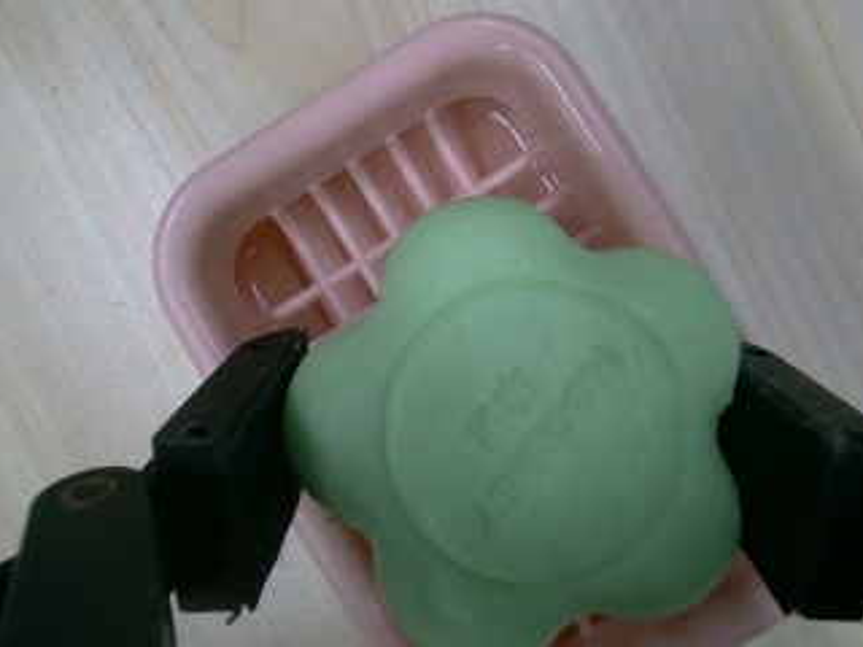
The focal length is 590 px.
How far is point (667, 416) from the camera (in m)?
0.069
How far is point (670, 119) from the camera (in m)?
0.130
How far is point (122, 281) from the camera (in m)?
0.136
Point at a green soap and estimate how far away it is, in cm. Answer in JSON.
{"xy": [500, 411], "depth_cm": 6.8}
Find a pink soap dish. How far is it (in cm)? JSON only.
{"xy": [470, 114], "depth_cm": 11.7}
